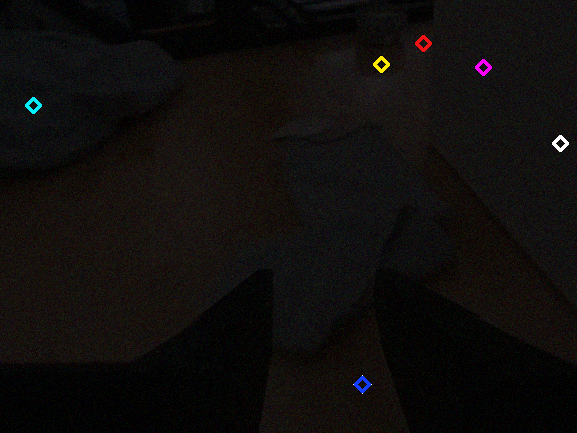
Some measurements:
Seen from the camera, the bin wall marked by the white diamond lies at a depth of 6.8 in.
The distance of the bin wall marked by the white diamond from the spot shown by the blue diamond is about 5.5 in.
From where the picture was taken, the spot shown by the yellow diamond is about 17.7 in away.
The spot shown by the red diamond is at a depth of 19.3 in.
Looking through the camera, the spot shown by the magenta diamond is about 8.6 in away.
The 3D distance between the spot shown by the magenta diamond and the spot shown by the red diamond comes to 12.2 in.
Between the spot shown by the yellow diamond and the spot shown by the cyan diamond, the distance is 14.0 in.
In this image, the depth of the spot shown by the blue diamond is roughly 6.6 in.
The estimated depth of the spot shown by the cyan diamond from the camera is 12.6 in.
